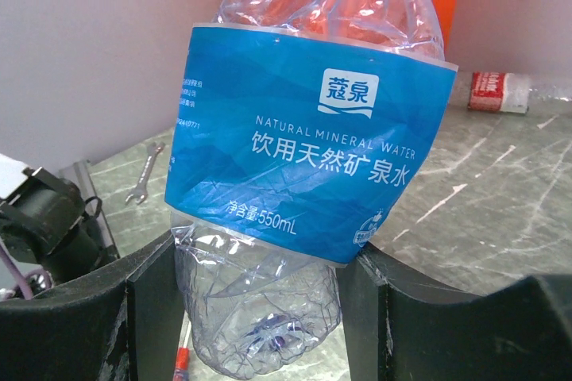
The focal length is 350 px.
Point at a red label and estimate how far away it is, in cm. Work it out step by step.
Position in the image: (488, 86)
Endpoints: (484, 111), (489, 72)
Apparent size = √((489 − 484)² + (111 − 72)²) = 39 px
Actual size ≈ 6.2 cm
Distance from the camera = focal length × actual size / apparent size = 350 × 6.2 / 39 = 55.6 cm
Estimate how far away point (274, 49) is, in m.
0.098
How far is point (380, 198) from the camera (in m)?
0.102
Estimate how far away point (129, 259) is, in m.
0.101
